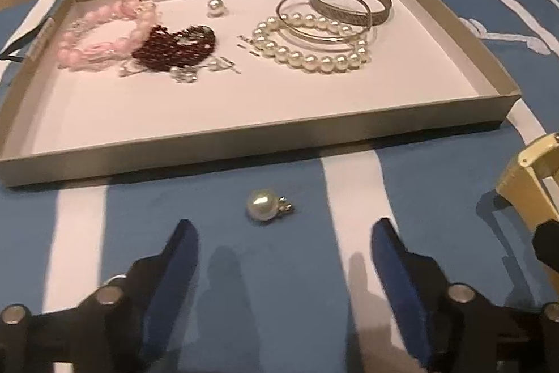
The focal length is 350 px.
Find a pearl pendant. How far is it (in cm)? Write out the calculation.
Position in the image: (263, 204)
Edge pixels: (247, 212), (282, 197)
Span in the image = sqrt((282 - 247)^2 + (212 - 197)^2) = 38 px
Real span: about 1.6 cm
Depth = focal length * real span / span in the image = 350 * 1.6 / 38 = 14.7 cm
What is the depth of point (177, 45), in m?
0.22
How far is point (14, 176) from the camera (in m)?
0.14
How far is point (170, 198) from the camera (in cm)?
15.0
